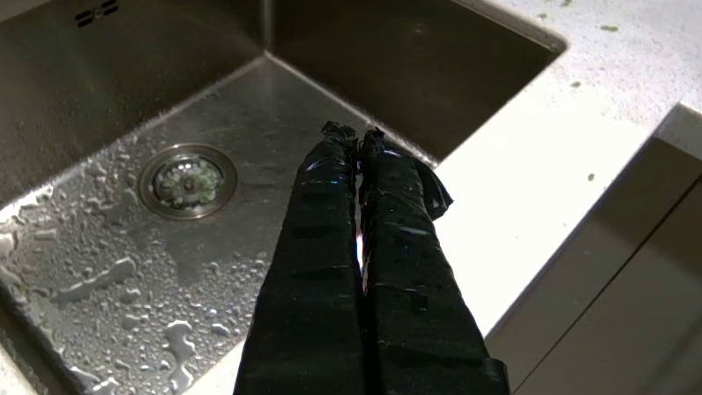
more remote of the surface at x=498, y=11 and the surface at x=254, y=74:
surface at x=254, y=74
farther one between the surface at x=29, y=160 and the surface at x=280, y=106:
surface at x=280, y=106
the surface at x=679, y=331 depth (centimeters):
65.1
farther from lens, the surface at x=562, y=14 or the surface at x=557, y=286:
surface at x=557, y=286
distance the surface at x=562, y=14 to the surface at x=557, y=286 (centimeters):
34.3
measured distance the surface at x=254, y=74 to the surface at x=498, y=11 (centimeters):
35.4
